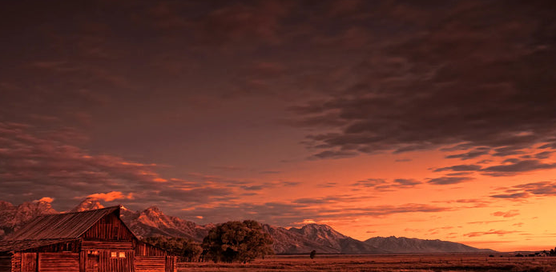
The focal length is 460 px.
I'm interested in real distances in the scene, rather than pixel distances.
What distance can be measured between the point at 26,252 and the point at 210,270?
90.1 ft

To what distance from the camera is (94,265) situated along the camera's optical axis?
49.3m

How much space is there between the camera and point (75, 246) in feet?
158

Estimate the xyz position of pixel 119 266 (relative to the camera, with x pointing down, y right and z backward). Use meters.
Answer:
(14.95, -18.19, -51.68)

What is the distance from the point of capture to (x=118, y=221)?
53.2 meters

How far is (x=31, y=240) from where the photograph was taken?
5152cm

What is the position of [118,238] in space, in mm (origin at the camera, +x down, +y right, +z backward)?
(11899, -18623, -52299)

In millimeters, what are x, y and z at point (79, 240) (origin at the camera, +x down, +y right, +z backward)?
(11336, -21463, -48289)

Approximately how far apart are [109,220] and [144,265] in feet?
22.7

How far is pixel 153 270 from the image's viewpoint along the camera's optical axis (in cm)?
5423

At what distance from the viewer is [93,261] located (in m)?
49.3

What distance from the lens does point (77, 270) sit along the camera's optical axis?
4772cm

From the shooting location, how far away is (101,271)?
49.7 metres

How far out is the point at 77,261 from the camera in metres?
48.0

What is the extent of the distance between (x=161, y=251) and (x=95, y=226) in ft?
29.7

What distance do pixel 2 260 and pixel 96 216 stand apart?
10365 millimetres
